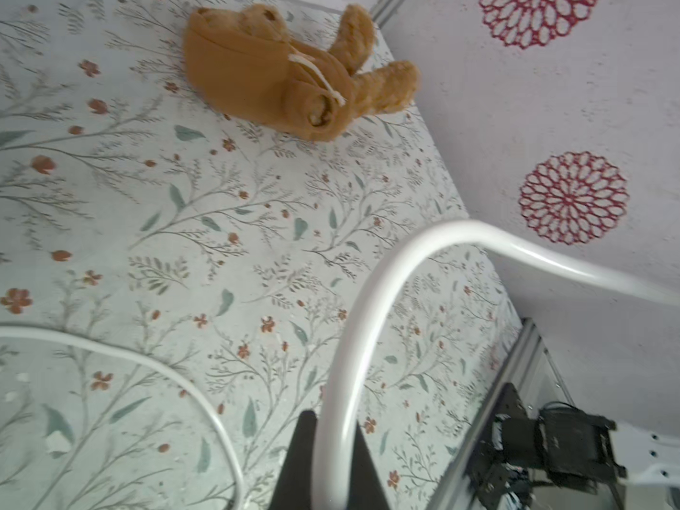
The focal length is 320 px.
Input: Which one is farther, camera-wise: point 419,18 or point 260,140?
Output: point 419,18
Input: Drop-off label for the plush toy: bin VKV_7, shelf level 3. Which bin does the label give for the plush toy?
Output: Bin VKV_7
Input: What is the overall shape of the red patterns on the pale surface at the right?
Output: They are round, like lacy flowers.
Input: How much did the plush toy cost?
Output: Can't tell from the photo.
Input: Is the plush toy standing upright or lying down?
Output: Lying down
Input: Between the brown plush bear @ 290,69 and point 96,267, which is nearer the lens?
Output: point 96,267
